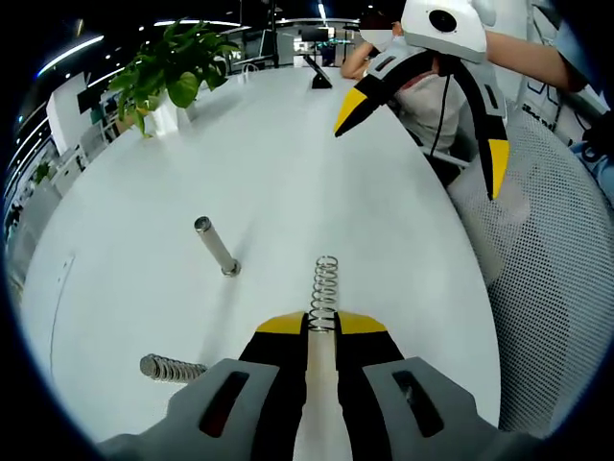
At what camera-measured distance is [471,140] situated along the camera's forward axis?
0.659m

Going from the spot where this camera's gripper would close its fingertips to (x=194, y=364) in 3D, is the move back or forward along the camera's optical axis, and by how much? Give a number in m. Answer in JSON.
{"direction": "back", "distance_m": 0.021}

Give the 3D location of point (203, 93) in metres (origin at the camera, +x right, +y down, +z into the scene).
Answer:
(-0.579, -0.683, 0.778)

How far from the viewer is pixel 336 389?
0.096 metres

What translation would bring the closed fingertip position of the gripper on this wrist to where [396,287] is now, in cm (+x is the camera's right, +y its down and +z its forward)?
(5.9, -1.0, 2.7)

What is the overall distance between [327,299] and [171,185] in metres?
0.262

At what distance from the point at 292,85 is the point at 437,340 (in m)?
0.825

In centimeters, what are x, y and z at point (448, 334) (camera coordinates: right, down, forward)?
(10.1, 8.3, 11.2)

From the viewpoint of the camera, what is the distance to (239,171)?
246mm

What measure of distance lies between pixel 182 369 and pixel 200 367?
2.7cm

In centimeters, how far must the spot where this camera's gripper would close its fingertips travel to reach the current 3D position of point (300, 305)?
2.4

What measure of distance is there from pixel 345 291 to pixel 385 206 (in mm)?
101

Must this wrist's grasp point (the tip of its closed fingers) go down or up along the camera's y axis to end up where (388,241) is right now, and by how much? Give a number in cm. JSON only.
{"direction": "up", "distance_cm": 4.4}

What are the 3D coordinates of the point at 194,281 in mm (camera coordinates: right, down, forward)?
(-102, 48, 145)

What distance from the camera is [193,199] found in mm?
214

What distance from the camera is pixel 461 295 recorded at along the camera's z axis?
13.1cm

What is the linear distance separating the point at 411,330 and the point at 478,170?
0.657 ft

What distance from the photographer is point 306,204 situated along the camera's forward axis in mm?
203

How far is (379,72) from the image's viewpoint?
0.141m

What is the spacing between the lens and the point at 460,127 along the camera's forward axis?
0.696m

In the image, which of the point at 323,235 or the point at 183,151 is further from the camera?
the point at 183,151

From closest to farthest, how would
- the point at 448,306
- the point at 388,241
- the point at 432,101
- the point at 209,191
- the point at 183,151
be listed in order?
the point at 448,306
the point at 388,241
the point at 209,191
the point at 183,151
the point at 432,101

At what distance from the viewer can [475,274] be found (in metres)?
0.142

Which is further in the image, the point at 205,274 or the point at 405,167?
the point at 405,167

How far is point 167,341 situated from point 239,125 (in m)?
0.393

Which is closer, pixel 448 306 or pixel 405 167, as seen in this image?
pixel 448 306

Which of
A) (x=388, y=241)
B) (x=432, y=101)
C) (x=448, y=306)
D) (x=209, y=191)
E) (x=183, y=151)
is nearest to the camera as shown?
(x=448, y=306)
